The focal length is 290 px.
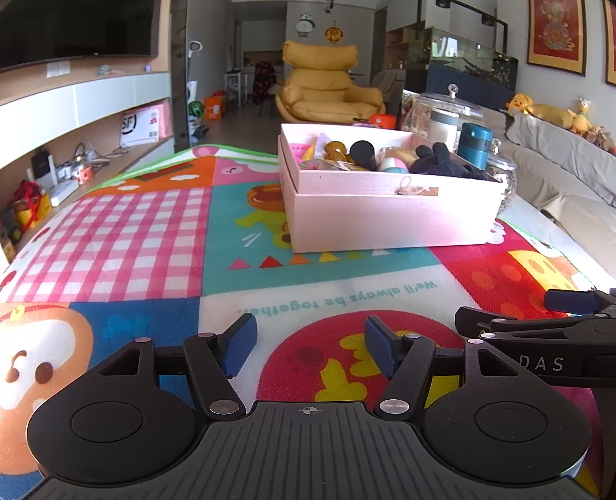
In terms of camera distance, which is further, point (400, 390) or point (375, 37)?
point (375, 37)

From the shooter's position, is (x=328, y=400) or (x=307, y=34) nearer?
(x=328, y=400)

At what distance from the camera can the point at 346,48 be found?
6.772 ft

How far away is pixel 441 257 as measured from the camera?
0.232 m

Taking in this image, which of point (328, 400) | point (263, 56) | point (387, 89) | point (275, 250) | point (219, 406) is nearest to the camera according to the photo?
point (219, 406)

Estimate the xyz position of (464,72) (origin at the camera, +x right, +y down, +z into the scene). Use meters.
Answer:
(1.315, -1.519, 1.814)

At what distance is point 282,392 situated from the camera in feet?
0.426

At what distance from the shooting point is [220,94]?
3.940 m

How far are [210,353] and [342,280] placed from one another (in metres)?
0.131

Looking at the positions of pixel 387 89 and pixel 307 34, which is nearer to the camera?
pixel 387 89

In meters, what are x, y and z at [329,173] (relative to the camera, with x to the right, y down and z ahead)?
(0.015, -0.055, 0.193)

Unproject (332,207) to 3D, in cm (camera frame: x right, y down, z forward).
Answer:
(1.8, -3.3, 20.6)

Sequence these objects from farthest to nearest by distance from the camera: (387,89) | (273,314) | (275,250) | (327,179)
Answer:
(387,89) > (275,250) > (327,179) > (273,314)

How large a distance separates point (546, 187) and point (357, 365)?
1.518 m

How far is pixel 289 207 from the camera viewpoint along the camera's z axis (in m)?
0.239

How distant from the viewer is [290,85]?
5.809ft

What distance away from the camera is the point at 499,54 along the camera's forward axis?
176.5cm

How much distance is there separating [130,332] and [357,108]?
1.981m

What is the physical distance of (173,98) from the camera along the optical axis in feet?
6.151

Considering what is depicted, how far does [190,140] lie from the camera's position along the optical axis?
252.4 centimetres

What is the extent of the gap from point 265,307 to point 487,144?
50.7 centimetres

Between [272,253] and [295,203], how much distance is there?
47mm

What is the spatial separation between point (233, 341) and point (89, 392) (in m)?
0.061
